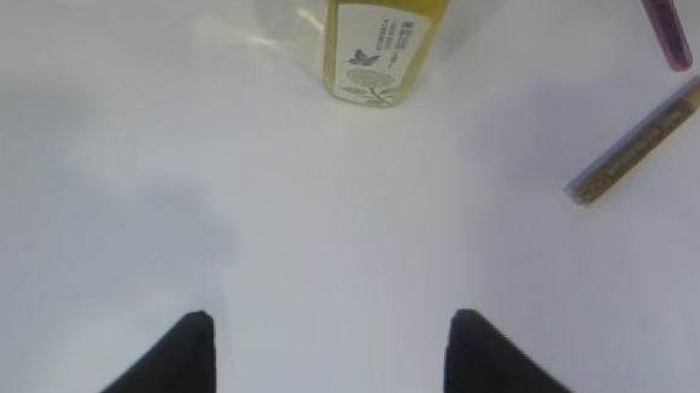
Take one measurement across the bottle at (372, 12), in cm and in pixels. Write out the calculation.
Actual size ≈ 5.5 cm
Edge pixels: (327, 10), (444, 17)
Size in pixels = √((444 - 327)² + (17 - 10)²) = 117 px
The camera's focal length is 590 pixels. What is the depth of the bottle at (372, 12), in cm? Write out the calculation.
Depth = focal length · actual size / size in pixels = 590 · 5.5 / 117 = 27.7 cm
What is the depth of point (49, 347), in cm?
35.5
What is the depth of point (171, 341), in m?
0.103
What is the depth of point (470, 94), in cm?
39.2
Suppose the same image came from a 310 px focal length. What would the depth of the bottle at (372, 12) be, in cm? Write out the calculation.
Depth = focal length · actual size / size in pixels = 310 · 5.5 / 117 = 14.6 cm
